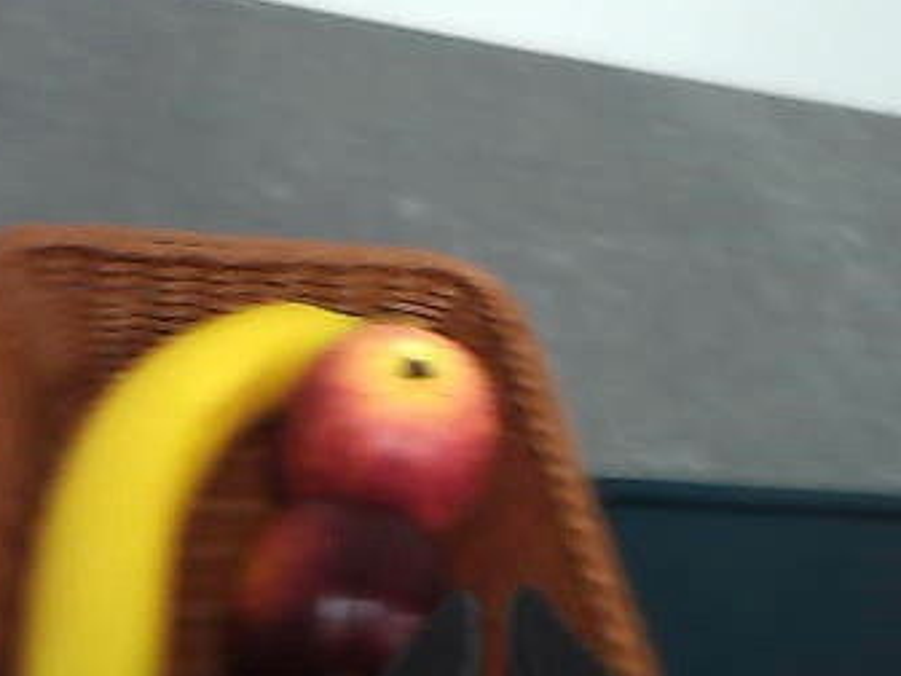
lateral offset of the banana at (132,524) from the gripper fingers? Answer: 4.1in to the left, more or less.
Forward gap along the approach axis between gripper tips and the banana at (132,524)? Answer: Roughly 7.9in ahead of the tips.
